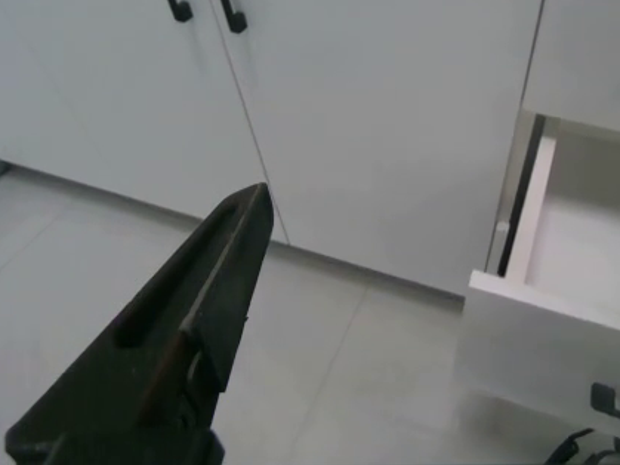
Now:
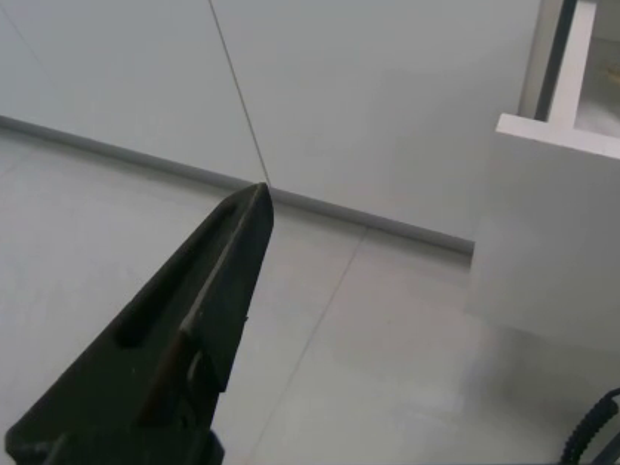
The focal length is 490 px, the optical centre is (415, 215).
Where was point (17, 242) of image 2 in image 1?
[65, 287]
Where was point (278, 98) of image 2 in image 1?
[299, 182]
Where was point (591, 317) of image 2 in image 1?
[544, 396]
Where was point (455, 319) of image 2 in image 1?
[447, 359]
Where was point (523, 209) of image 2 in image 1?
[491, 331]
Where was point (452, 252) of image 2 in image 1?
[446, 299]
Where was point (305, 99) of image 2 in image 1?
[322, 185]
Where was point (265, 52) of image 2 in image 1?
[290, 150]
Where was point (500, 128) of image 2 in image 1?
[474, 286]
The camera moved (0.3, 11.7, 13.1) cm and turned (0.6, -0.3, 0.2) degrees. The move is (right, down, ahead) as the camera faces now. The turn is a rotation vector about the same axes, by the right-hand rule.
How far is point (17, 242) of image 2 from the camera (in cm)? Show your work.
In image 1: (65, 287)
Lens distortion: small
Corrected for the turn = (65, 287) rotated by (-0.6, 0.3, -0.2) degrees = (69, 293)
Disparity in x = 69 - 17 = 52 px
Pixels from centre = 69 - 415 = -346 px
Depth = (focal length · move right - pixels from centre · move ahead) / disparity = (490 · 0.3 - (-346) · 13.1) / 52 = (147 - (-4532.6)) / 52 = 4679.6 / 52 = 90.0 cm
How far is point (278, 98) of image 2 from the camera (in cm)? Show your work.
In image 1: (299, 182)
Lens distortion: small
Corrected for the turn = (299, 182) rotated by (-0.6, 0.3, -0.2) degrees = (302, 188)
Disparity in y = 188 - 98 = 90 px
Pixels from centre = 188 - 215 = -27 px
Depth = (focal length · move down - pixels from centre · move ahead) / disparity = (490 · 11.7 - (-27) · 13.1) / 90 = (5733 - (-353.7)) / 90 = 6086.7 / 90 = 67.6 cm
